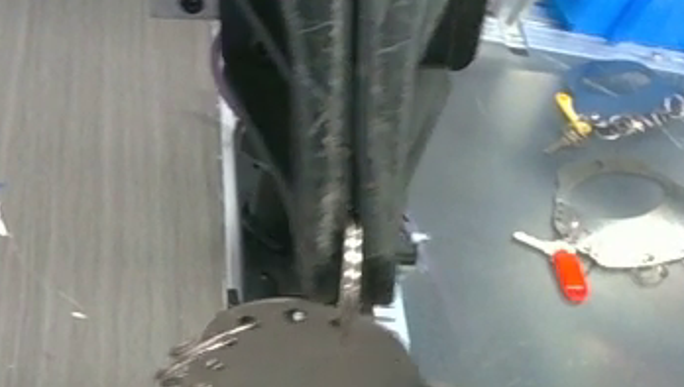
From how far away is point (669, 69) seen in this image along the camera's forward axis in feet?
2.991

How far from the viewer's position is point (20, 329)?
1.708 feet

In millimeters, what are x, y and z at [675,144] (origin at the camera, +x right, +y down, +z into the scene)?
(323, -46, 831)

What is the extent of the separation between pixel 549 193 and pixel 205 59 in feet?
1.023

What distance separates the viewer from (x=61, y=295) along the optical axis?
54.4 cm

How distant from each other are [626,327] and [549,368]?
90 millimetres

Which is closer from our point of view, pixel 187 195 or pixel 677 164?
pixel 187 195

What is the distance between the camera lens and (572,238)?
2.319ft

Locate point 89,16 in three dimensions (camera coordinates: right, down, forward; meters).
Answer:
(-0.205, -0.142, 0.717)

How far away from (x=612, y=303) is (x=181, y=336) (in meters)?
0.346

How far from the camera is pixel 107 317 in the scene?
54.3 cm

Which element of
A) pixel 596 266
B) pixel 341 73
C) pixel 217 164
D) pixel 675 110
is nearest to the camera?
pixel 341 73

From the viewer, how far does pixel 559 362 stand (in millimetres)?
622

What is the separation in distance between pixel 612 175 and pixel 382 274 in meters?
0.675

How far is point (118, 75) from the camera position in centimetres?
68.2

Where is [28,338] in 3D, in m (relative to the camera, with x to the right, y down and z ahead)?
(-0.193, 0.090, 0.518)

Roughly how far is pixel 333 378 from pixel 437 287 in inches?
19.11

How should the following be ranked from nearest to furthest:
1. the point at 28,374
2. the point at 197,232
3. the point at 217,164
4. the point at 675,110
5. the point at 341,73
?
the point at 341,73 → the point at 28,374 → the point at 197,232 → the point at 217,164 → the point at 675,110

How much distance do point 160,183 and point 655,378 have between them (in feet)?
1.318

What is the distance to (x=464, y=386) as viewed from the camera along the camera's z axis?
585 mm

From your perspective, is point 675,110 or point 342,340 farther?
point 675,110

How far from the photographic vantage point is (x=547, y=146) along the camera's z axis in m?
0.778
